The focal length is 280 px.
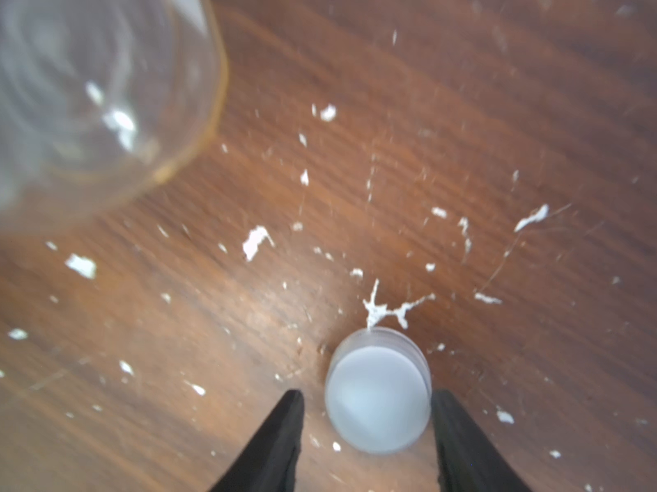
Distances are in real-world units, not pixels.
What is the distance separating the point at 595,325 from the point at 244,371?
0.139 metres

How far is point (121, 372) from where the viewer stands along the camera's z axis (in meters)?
0.134

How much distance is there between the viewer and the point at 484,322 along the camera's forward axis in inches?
3.96

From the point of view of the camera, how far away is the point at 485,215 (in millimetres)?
99

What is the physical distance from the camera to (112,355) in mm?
135

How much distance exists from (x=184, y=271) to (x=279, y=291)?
4.3 cm

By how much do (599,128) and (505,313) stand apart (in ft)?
0.234

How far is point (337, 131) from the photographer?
10.9 cm

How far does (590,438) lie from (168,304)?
17.7 centimetres

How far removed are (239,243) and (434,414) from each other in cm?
9.4

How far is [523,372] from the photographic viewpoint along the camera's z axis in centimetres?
9.9

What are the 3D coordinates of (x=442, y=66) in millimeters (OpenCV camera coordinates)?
(43, -63, 100)

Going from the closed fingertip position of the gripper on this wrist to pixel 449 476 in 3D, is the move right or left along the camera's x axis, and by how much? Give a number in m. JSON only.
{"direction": "right", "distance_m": 0.024}

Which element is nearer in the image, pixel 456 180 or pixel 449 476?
pixel 449 476

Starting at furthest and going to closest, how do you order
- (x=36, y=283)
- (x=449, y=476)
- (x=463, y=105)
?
1. (x=36, y=283)
2. (x=463, y=105)
3. (x=449, y=476)

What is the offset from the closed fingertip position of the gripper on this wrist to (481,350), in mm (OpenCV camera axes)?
(49, -13, 7)

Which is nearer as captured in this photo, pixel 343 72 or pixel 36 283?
pixel 343 72

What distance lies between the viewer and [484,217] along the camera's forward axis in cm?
9.9

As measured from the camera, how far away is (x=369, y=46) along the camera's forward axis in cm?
10.5

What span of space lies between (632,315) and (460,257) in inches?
2.56

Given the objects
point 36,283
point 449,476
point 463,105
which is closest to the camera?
point 449,476

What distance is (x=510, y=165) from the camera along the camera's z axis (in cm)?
9.7

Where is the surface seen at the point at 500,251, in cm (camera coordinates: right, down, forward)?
(6.6, 0.2, 9.9)

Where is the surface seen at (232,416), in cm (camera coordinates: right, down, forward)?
(-4.1, 6.9, 12.4)

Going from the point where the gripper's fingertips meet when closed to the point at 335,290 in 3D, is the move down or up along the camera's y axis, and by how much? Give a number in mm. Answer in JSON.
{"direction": "up", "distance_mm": 35}

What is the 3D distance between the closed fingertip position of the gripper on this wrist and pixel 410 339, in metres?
0.031

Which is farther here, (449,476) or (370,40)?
(370,40)
